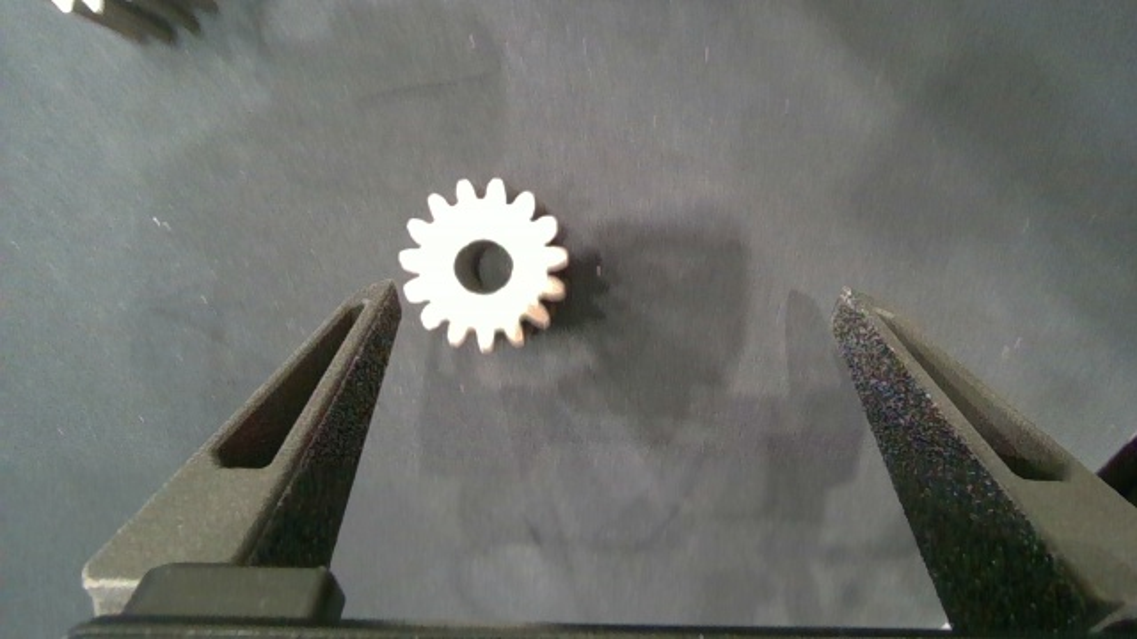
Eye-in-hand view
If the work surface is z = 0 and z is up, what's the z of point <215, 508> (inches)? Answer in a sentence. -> Its height is 4.0 in.
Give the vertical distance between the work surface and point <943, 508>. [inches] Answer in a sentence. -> Its height is 3.2 in.
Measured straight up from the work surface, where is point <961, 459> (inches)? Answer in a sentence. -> It's 3.3 in up.
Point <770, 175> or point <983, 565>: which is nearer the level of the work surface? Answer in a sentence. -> Point <770, 175> is lower.
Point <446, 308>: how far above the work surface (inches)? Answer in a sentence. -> It's 0.9 in up.
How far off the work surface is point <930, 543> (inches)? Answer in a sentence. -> It's 3.1 in up.
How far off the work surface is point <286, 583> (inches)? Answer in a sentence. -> It's 4.4 in up.
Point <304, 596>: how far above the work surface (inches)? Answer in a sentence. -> Its height is 4.4 in.
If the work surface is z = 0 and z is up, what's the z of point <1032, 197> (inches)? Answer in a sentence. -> It's 0.0 in up.
